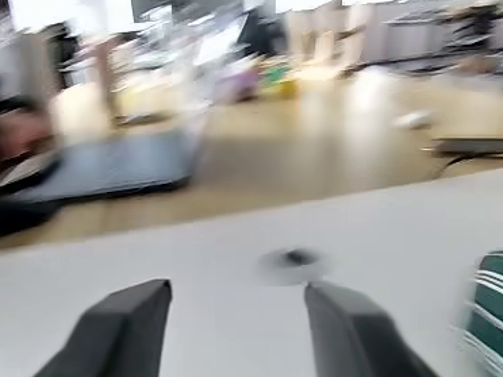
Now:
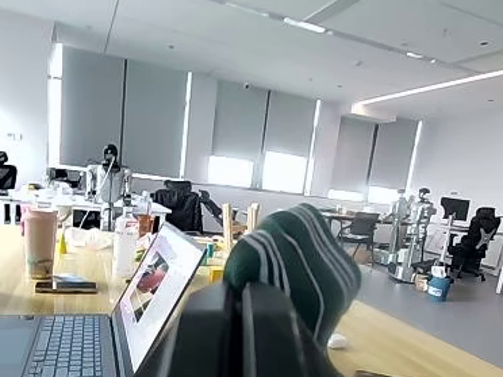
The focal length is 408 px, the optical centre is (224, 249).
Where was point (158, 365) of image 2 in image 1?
on the gripper
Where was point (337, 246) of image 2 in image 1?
moved
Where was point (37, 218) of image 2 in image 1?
[94, 55]
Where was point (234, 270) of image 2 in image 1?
on the gripper
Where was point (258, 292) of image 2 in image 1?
on the gripper
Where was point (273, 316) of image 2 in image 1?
on the gripper
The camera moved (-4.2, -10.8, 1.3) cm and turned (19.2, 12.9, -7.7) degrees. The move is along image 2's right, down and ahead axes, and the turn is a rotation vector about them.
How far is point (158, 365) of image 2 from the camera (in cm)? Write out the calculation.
Same point in image 1: it moves with the camera, so can't triangulate
Depth by eye ≈ 6.8 cm
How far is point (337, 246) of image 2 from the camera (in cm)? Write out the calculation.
Same point in image 1: it moved, so can't triangulate
Depth by eye ≈ 13.0 cm
